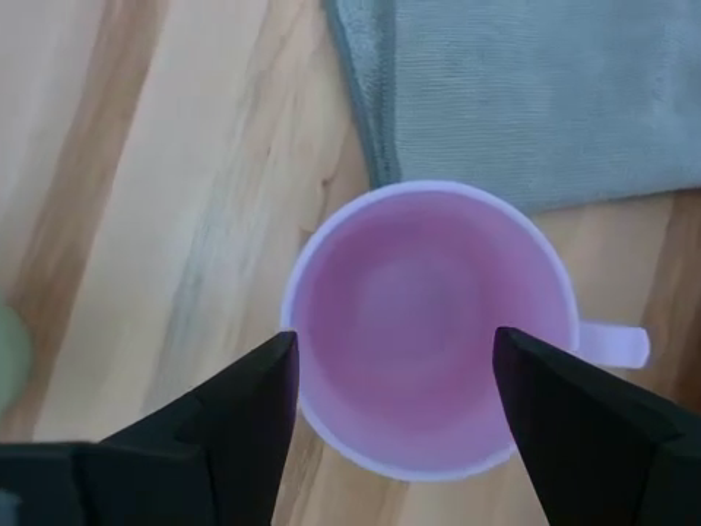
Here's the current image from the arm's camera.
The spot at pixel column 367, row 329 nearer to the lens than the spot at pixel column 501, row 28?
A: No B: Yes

B

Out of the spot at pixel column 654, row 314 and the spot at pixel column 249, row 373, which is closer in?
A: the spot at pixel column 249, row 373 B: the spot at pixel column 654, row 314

A

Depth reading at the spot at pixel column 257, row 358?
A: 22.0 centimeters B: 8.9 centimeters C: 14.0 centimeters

B

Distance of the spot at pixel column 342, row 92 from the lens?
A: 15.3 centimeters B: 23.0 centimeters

B

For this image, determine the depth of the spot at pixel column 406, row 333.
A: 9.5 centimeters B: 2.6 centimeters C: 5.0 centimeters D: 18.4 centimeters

D

